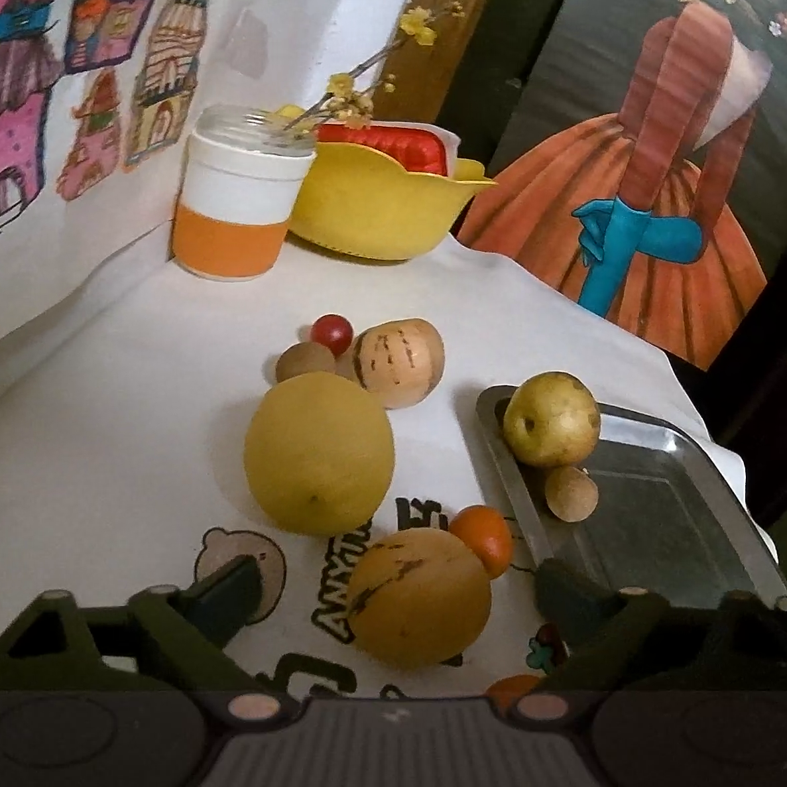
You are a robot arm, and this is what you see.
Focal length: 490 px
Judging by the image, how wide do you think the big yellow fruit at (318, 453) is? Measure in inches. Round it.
2 in
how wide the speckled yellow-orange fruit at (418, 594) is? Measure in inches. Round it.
2 in
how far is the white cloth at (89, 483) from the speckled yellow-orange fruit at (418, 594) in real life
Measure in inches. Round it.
5 in
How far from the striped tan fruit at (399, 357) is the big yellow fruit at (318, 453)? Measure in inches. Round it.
4 in
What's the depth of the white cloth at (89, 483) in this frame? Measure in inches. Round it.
6 in
